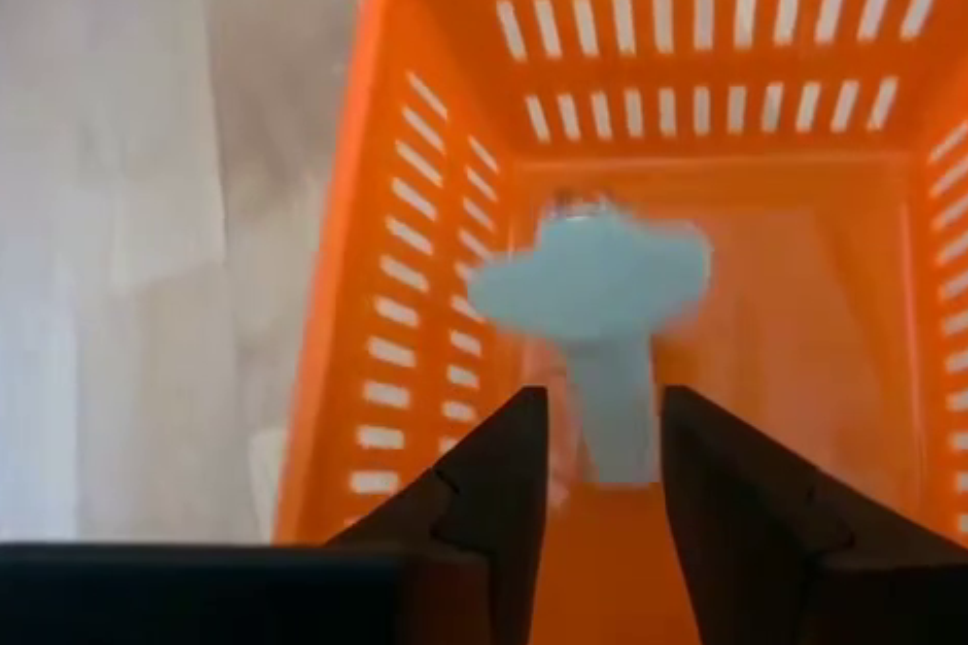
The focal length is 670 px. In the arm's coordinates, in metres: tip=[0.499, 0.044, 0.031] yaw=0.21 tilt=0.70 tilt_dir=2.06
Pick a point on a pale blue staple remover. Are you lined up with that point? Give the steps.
Pale blue staple remover: pixel (600, 310)
Going straight down, the gripper lands at: (604, 419)
Error right in the image: about 0.003 m
Error up in the image: about 0.013 m
Image right, in the arm's axes = (cos(yaw), sin(yaw)) = (cos(0.21), sin(0.21)) = (0.978, 0.208)
Image up, in the arm's axes = (-sin(yaw), cos(yaw)) = (-0.208, 0.978)
Move = error right * image right + error up * image up = 0.003 * (0.978, 0.208) + 0.013 * (-0.208, 0.978) = (0.000, 0.013) m
Goal = tip + move = (0.499, 0.044) + (0.000, 0.013) = (0.499, 0.057) m
Length of the move = sqrt(0.000^2 + 0.013^2) = 0.013 m
Lined up (within 0.02 m)? 0.013 < 0.02, so yes
